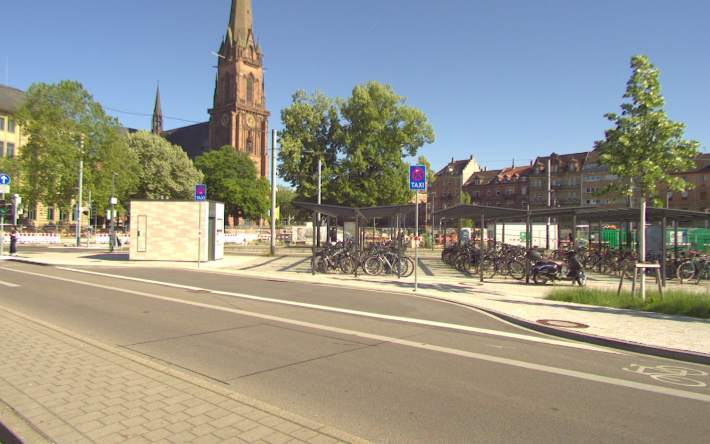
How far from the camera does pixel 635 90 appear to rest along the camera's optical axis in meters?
12.0

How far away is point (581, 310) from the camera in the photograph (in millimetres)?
10122

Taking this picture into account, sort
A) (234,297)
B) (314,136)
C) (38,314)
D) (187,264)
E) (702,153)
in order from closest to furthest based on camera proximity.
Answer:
(38,314) → (234,297) → (702,153) → (187,264) → (314,136)

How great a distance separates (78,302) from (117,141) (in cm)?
6020

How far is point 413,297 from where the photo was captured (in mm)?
11402

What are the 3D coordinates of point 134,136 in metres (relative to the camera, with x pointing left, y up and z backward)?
(33.65, 12.65, -70.42)

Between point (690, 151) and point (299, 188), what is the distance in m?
54.7

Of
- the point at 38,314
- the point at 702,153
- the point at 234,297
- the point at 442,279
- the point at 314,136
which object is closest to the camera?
the point at 38,314

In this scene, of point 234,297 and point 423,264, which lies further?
point 423,264

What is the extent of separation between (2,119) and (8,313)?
82486 mm

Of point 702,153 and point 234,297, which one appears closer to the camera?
point 234,297

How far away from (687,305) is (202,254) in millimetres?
17899

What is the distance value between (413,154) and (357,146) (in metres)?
7.81

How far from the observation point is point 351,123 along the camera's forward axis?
63311mm

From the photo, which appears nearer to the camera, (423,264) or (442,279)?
(442,279)

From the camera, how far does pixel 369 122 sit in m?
59.7

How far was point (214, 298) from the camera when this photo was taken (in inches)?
433

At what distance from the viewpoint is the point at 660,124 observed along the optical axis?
1118cm

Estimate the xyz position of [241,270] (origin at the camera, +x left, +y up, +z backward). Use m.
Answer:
(4.43, -1.86, -18.31)

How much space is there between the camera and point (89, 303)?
9463mm

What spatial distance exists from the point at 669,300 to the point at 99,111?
226 feet

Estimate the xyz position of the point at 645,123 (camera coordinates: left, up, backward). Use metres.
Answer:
(-7.01, 2.32, -11.98)

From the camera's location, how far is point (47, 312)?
818 centimetres
